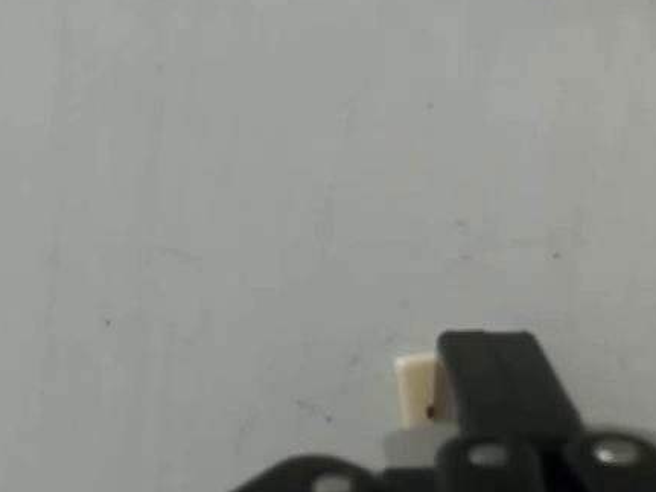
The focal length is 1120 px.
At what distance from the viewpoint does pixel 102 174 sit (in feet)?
0.591

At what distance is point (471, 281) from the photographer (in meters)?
0.179

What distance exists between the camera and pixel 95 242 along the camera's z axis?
0.589ft

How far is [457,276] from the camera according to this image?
179 mm

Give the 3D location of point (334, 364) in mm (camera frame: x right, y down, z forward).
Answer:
(1, 19, 178)

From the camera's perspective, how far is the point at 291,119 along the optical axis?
18.1 centimetres

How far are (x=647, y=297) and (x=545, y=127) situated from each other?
0.032 m

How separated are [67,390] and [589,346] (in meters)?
0.084

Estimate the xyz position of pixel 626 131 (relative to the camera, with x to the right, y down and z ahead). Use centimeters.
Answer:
(4.7, -1.8, 18.0)

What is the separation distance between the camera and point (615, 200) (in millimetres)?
179

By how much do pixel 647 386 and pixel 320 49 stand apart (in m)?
0.075

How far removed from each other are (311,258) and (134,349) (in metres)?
0.032

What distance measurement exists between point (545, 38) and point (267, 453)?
8.0 centimetres

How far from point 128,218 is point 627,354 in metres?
0.083

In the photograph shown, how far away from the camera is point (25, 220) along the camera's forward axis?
7.08 inches

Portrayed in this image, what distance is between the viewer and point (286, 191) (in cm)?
18.0

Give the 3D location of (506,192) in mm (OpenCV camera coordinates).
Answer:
(28, -8, 180)

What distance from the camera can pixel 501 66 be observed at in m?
0.181
